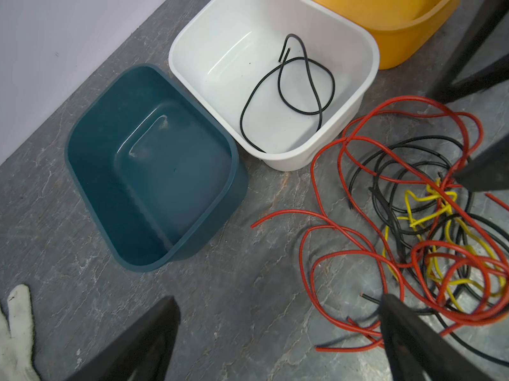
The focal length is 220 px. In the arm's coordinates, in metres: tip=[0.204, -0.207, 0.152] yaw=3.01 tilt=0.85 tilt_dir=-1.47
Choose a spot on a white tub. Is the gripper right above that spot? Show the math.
White tub: at (226, 46)
Going straight down, the gripper lands at: (306, 288)
Error right in the picture ~ -0.103 m
Error up in the picture ~ 0.318 m
Picture right, in the arm's axes = (cos(yaw), sin(yaw)) = (cos(3.01), sin(3.01)) = (-0.991, 0.131)
Picture up, in the arm's axes = (-sin(yaw), cos(yaw)) = (-0.131, -0.991)
Move = error right * picture right + error up * picture up = -0.103 * (-0.991, 0.131) + 0.318 * (-0.131, -0.991) = (0.060, -0.329) m
Goal = tip + move = (0.204, -0.207) + (0.060, -0.329) = (0.264, -0.536) m
Distance to move = sqrt(0.060**2 + (-0.329)**2) = 0.334 m
Lined up (within 0.02 m)? 0.334 >= 0.02, so no
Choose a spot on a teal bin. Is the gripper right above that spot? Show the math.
Teal bin: at (159, 172)
Going straight down, the gripper lands at: (306, 288)
Error right in the picture ~ -0.205 m
Error up in the picture ~ 0.141 m
Picture right, in the arm's axes = (cos(yaw), sin(yaw)) = (cos(3.01), sin(3.01)) = (-0.991, 0.131)
Picture up, in the arm's axes = (-sin(yaw), cos(yaw)) = (-0.131, -0.991)
Move = error right * picture right + error up * picture up = -0.205 * (-0.991, 0.131) + 0.141 * (-0.131, -0.991) = (0.185, -0.167) m
Goal = tip + move = (0.204, -0.207) + (0.185, -0.167) = (0.389, -0.374) m
Distance to move = sqrt(0.185**2 + (-0.167)**2) = 0.249 m
Lined up (within 0.02 m)? 0.249 >= 0.02, so no
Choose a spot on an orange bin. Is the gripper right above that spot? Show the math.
Orange bin: at (400, 28)
Going straight down, the gripper lands at: (306, 288)
Error right in the picture ~ 0.108 m
Error up in the picture ~ 0.218 m
Picture right, in the arm's axes = (cos(yaw), sin(yaw)) = (cos(3.01), sin(3.01)) = (-0.991, 0.131)
Picture up, in the arm's axes = (-sin(yaw), cos(yaw)) = (-0.131, -0.991)
Move = error right * picture right + error up * picture up = 0.108 * (-0.991, 0.131) + 0.218 * (-0.131, -0.991) = (-0.136, -0.202) m
Goal = tip + move = (0.204, -0.207) + (-0.136, -0.202) = (0.068, -0.409) m
Distance to move = sqrt((-0.136)**2 + (-0.202)**2) = 0.244 m
Lined up (within 0.02 m)? 0.244 >= 0.02, so no
